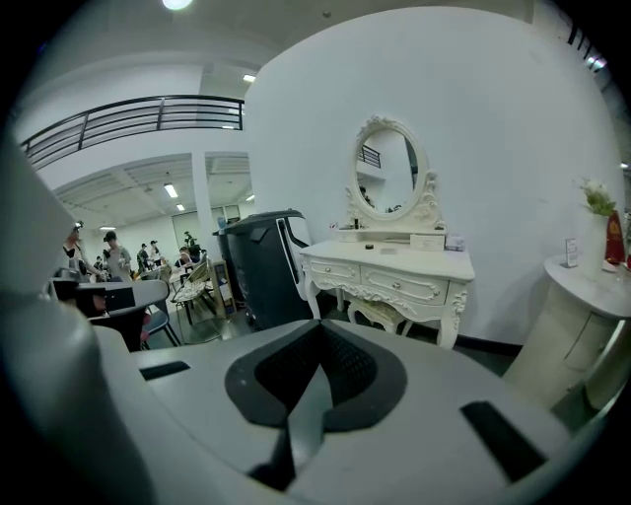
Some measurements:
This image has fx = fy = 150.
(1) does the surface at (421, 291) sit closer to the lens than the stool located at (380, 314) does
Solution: yes
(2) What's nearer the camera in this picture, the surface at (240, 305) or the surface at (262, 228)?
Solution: the surface at (262, 228)
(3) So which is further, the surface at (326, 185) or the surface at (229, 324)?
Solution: the surface at (229, 324)
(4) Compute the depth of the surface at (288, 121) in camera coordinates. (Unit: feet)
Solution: roughly 4.4 feet
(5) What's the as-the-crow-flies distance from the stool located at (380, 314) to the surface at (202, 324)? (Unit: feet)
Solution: roughly 6.4 feet
